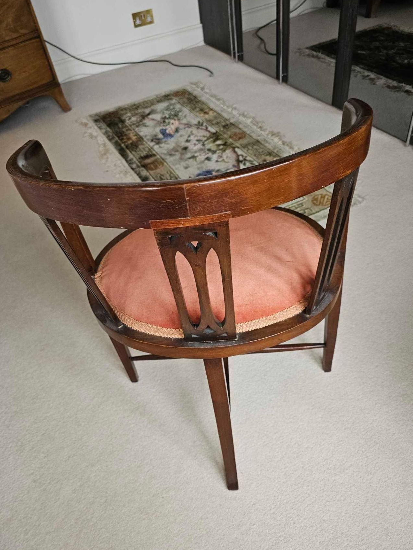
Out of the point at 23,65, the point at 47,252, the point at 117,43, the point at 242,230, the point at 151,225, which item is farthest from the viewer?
the point at 117,43

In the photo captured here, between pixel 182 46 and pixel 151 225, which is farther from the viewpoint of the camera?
pixel 182 46

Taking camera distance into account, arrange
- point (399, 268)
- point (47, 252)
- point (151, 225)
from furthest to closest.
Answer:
point (47, 252)
point (399, 268)
point (151, 225)

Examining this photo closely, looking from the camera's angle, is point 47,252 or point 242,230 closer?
point 242,230

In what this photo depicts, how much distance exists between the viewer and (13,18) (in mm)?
2518

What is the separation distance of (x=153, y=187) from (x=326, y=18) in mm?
2209

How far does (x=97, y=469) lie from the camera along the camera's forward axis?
1.20 meters

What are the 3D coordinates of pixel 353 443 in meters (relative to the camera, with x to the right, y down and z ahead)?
(0.37, 0.42, 1.16)

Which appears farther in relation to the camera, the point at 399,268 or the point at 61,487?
the point at 399,268

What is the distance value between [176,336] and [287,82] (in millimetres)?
2412

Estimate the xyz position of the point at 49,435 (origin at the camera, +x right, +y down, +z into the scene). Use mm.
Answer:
(-430, 440, 1293)

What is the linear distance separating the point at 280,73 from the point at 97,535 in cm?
263

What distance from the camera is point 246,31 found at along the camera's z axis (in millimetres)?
3051

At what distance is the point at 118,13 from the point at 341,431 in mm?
3154

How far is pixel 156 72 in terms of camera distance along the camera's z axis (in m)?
3.29

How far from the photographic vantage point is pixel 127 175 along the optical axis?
2.31 meters

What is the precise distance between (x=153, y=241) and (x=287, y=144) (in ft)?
4.83

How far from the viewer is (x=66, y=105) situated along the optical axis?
116 inches

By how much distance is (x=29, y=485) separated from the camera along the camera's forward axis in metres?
1.19

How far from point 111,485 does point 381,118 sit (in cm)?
204

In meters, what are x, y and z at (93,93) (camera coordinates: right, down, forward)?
(-0.75, -1.20, 3.17)

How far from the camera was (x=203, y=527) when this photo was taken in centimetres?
106

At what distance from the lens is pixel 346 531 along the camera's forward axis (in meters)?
1.01
